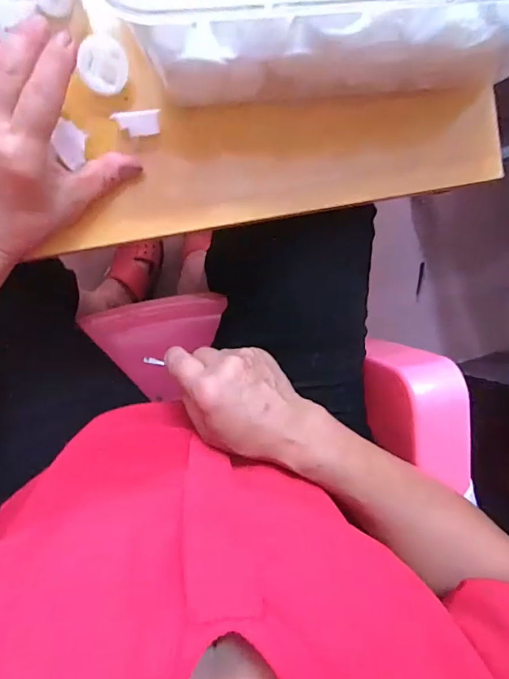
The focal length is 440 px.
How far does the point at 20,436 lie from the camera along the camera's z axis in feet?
1.445

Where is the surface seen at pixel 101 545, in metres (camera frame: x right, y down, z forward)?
(-0.080, 0.108, 0.227)

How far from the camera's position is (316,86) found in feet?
1.032

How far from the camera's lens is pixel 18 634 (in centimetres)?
19.6

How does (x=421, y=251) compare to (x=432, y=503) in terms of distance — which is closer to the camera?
(x=432, y=503)

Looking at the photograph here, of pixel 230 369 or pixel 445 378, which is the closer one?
pixel 230 369

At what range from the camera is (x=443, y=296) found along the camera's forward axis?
2.932ft

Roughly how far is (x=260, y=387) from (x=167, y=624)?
160mm

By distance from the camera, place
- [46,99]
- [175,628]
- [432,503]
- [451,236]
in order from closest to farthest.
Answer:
[175,628]
[46,99]
[432,503]
[451,236]

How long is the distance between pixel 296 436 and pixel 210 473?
0.217ft

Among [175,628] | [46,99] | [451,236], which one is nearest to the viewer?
[175,628]

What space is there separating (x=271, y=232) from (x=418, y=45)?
20.2cm

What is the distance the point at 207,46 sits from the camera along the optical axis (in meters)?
0.241

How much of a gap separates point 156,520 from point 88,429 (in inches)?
5.89

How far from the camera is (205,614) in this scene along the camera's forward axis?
7.67 inches

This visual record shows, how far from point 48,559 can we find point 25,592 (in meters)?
0.017

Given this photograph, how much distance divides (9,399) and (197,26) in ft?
1.233

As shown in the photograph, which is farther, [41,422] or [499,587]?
[41,422]

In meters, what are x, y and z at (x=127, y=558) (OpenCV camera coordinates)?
(-0.064, 0.111, 0.219)

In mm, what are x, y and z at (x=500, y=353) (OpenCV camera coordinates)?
(485, 28, 867)

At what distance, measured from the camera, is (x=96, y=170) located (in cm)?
29.1

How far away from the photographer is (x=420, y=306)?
0.882 m

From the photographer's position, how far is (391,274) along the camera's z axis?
33.97 inches
